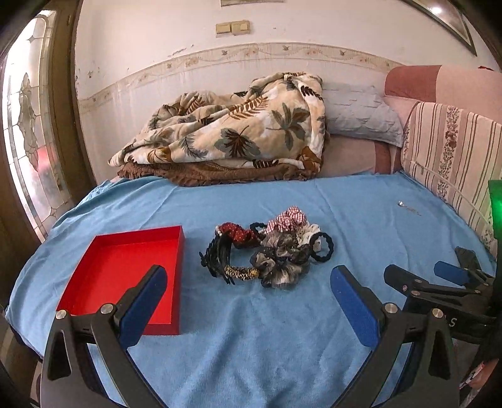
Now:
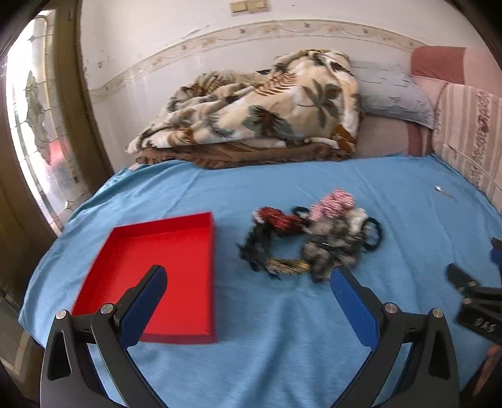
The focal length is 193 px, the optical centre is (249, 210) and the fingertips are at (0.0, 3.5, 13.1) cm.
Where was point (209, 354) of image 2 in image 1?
[172, 344]
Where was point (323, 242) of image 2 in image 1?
[272, 253]
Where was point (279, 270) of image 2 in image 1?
[233, 275]
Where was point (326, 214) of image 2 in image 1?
[278, 229]
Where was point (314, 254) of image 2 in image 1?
[263, 263]
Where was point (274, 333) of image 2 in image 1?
[227, 328]
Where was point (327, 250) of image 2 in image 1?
[275, 260]
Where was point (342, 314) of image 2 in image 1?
[289, 315]
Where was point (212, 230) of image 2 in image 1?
[181, 241]
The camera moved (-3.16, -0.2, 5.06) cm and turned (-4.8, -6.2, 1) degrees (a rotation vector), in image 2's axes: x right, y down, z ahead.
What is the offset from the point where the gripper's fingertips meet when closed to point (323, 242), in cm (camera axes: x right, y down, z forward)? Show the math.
Same point in image 1: (272, 253)
Lens distortion: too large to triangulate
Depth by eye ~ 24.2 cm
Right of the camera ~ 9.8 cm
Down from the camera ~ 4.2 cm
From the fingertips = (right, down, depth) - fingertips = (9.8, 4.2, 24.2) - (0.0, 3.5, 13.1) = (9.8, 0.7, 11.1) cm
Between the fingers? no
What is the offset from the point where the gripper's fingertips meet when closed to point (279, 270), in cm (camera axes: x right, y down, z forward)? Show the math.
Same point in image 1: (233, 275)
Lens distortion: too large to triangulate
Depth by eye ~ 23.4 cm
Right of the camera ~ 3.8 cm
Down from the camera ~ 7.5 cm
From the fingertips = (right, down, depth) - fingertips = (3.8, 7.5, 23.4) - (0.0, 3.5, 13.1) = (3.8, 4.0, 10.3) cm
Between the fingers? no
